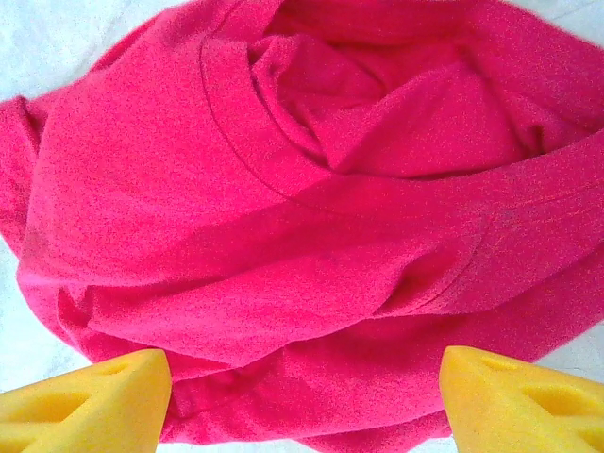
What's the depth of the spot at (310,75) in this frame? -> approx. 6.9 inches
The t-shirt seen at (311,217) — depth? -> approx. 6.6 inches
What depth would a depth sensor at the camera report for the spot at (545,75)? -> approx. 6.2 inches
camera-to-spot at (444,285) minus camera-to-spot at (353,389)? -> approx. -1.1 inches
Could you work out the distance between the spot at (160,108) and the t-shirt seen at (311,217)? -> approx. 3.2 inches
